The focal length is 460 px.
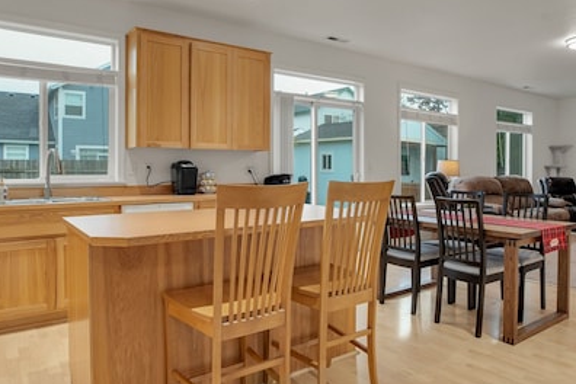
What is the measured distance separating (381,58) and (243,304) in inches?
206

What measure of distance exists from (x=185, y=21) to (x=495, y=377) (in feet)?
13.4

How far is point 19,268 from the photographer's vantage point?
3.45 m

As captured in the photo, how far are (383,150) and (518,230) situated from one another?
3.48 m

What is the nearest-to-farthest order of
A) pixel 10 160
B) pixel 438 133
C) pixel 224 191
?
pixel 224 191 → pixel 10 160 → pixel 438 133

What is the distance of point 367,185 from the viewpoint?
2128mm

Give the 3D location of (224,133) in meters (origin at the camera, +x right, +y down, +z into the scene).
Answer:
(-0.61, -0.59, 4.57)

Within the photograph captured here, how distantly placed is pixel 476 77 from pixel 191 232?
23.1ft

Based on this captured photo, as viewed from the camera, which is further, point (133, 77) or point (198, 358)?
point (133, 77)

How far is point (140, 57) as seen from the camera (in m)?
4.07

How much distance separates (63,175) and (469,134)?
6360 mm

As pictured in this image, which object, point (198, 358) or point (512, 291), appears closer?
point (198, 358)

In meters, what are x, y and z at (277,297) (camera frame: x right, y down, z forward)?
(-0.04, 0.45, 2.02)

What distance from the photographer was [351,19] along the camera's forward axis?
4.67 m

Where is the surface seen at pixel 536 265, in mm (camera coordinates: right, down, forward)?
(1853, 544, 3319)

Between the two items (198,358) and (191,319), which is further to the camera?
(198,358)

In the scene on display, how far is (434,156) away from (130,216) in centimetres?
597

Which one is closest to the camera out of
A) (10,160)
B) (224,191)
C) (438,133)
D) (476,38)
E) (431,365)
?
(224,191)

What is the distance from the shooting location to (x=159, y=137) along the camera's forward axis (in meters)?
4.23

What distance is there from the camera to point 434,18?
4.54 meters

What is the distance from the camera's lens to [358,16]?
457 centimetres

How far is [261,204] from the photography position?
70.9 inches

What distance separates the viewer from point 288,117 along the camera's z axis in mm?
5458
